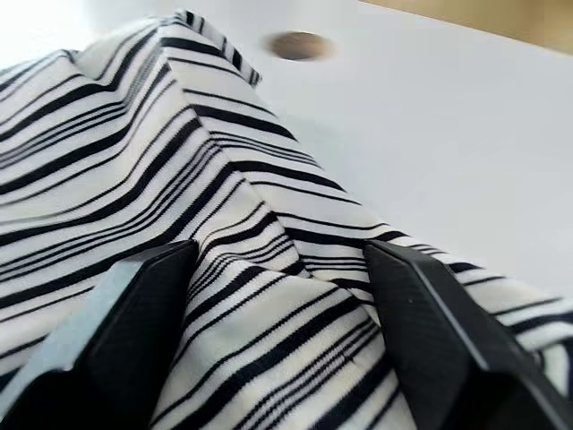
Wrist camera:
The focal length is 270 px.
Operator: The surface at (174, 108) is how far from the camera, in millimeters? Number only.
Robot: 107
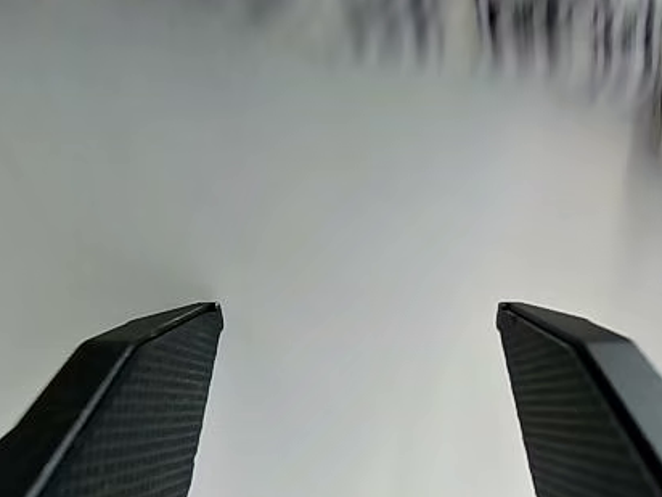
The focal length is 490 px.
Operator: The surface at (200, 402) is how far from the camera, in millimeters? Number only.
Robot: 93
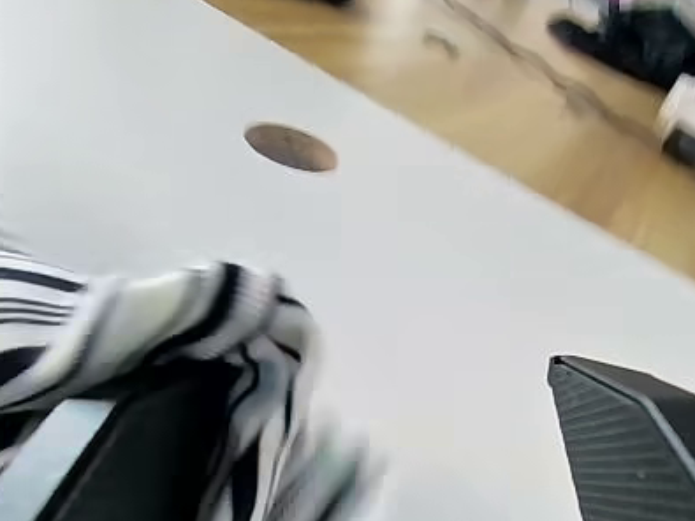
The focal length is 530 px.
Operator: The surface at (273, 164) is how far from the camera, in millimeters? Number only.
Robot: 273
